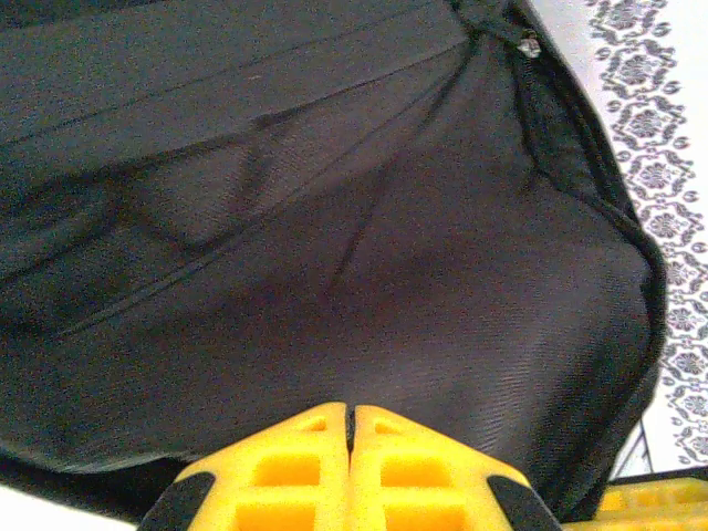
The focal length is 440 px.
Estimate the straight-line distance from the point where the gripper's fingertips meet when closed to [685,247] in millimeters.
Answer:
562

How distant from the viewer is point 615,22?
471 millimetres

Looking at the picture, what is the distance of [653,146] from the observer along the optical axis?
485 mm

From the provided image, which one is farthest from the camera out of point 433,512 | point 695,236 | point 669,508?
point 695,236

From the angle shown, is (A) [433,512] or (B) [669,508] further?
(B) [669,508]

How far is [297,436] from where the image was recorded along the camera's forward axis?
75 millimetres

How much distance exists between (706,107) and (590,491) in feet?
1.53

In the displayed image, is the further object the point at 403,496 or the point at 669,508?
the point at 669,508

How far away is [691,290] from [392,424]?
580 millimetres

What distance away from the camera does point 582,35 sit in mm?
497

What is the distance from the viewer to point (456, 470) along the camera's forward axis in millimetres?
66

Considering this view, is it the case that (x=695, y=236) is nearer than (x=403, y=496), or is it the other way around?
(x=403, y=496)

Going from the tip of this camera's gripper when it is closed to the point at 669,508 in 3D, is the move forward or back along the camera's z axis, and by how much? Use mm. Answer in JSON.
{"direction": "forward", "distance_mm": 46}

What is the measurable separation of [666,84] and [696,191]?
0.394 feet

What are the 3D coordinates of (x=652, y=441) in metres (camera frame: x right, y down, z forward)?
(0.430, 0.243, 0.605)

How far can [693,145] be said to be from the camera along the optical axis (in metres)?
0.46

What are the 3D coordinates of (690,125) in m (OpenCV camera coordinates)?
(0.363, -0.151, 0.453)

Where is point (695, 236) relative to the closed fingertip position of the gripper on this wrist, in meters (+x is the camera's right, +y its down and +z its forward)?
(0.392, -0.071, 0.391)

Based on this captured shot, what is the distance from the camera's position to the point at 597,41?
19.21 inches

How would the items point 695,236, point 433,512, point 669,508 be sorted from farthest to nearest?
point 695,236 > point 669,508 > point 433,512

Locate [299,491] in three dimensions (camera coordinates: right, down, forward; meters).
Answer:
(-0.007, 0.031, 0.060)

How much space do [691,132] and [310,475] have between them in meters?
0.56

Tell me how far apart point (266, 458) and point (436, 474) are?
28 millimetres

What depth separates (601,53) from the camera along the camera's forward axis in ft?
1.61

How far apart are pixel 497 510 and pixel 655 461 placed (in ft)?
2.42

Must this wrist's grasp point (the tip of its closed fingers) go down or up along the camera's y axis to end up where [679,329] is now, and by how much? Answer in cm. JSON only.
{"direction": "down", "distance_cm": 3.9}

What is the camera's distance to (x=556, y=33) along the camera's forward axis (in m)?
0.52
